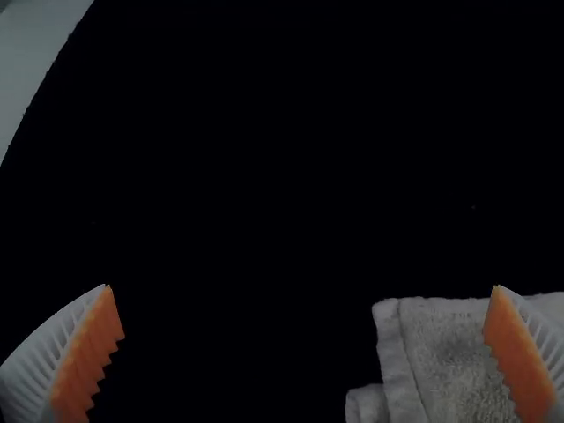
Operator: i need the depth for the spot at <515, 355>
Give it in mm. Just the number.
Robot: 104
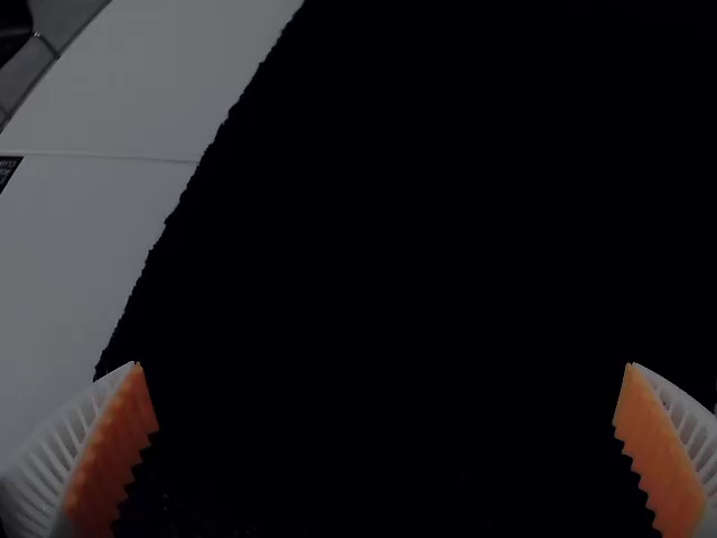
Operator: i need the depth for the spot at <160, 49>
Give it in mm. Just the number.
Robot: 374
